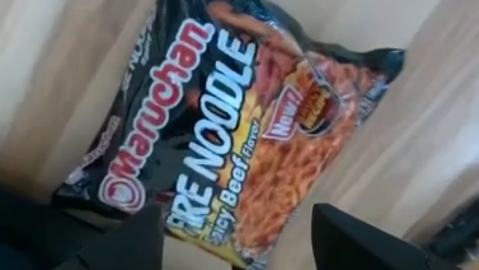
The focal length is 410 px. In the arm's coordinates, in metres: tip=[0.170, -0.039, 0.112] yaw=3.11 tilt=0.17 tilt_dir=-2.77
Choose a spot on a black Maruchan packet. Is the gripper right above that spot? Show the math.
Black Maruchan packet: at (244, 101)
Where the gripper would land: (196, 149)
Error right in the picture ≈ 0.020 m
Error up in the picture ≈ 0.021 m
Picture right, in the arm's axes = (cos(yaw), sin(yaw)) = (cos(3.11), sin(3.11)) = (-1.000, 0.032)
Picture up, in the arm's axes = (-sin(yaw), cos(yaw)) = (-0.032, -1.000)
Move = error right * picture right + error up * picture up = 0.020 * (-1.000, 0.032) + 0.021 * (-0.032, -1.000) = (-0.021, -0.020) m
Target = tip + move = (0.170, -0.039) + (-0.021, -0.020) = (0.149, -0.059) m
Length of the move = sqrt((-0.021)^2 + (-0.020)^2) = 0.029 m
Lined up (within 0.02 m)? 0.029 >= 0.02, so no
